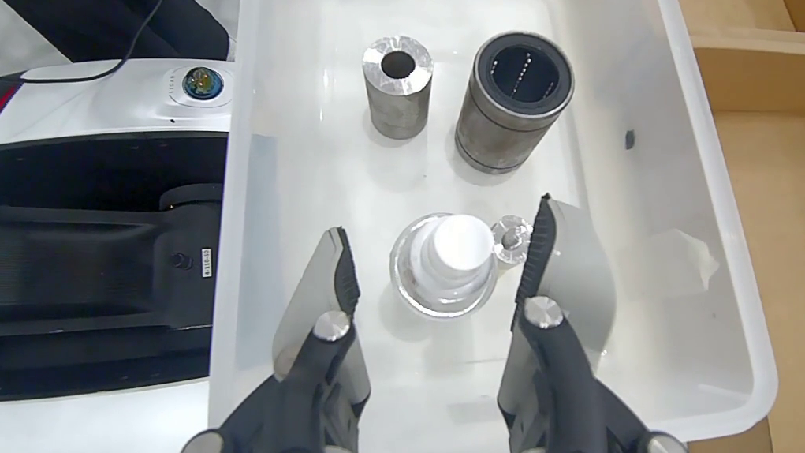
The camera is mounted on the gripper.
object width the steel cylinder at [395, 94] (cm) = 3
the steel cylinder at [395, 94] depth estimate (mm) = 200
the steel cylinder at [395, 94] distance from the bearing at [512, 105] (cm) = 6
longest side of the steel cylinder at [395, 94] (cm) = 6
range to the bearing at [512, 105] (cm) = 18
